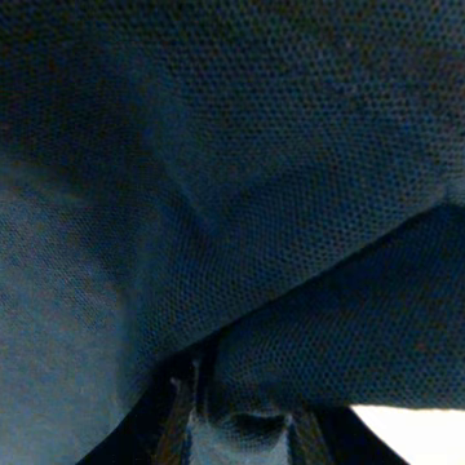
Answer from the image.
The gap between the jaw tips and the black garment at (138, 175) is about 0.051m.
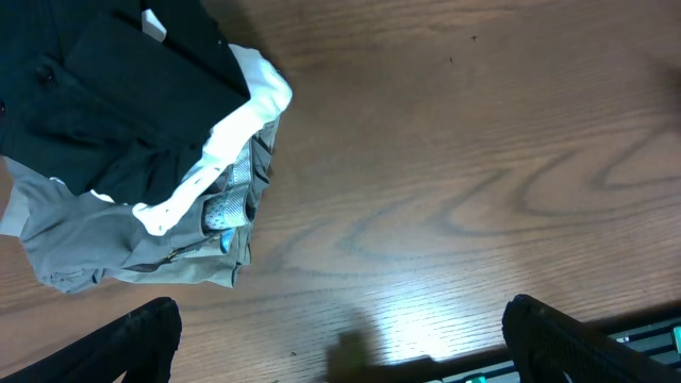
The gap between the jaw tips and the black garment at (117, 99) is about 0.254m.
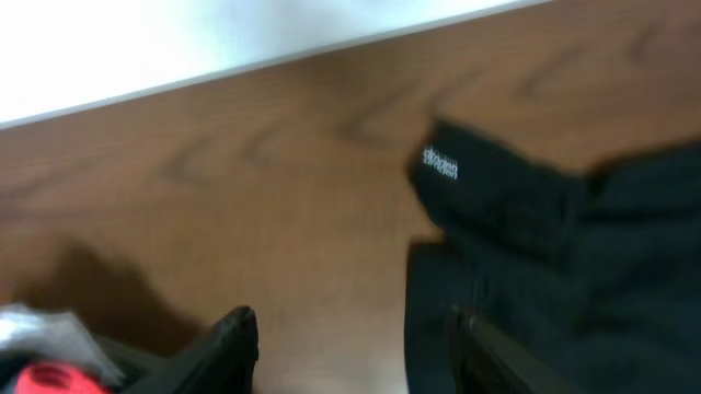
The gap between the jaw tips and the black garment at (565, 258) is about 0.334m.
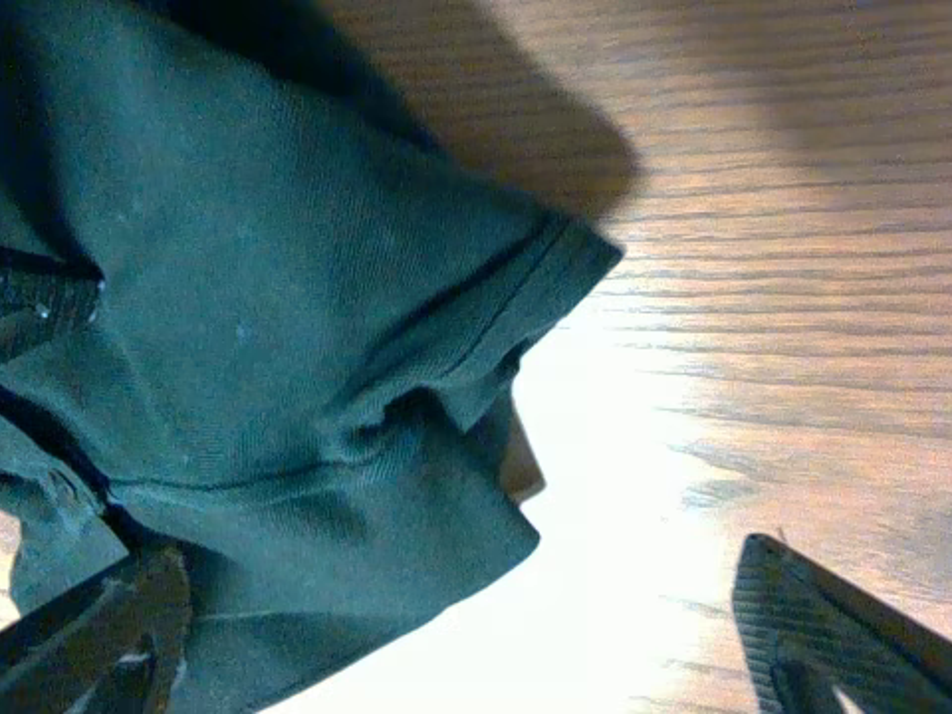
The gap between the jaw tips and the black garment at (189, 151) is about 0.130m.
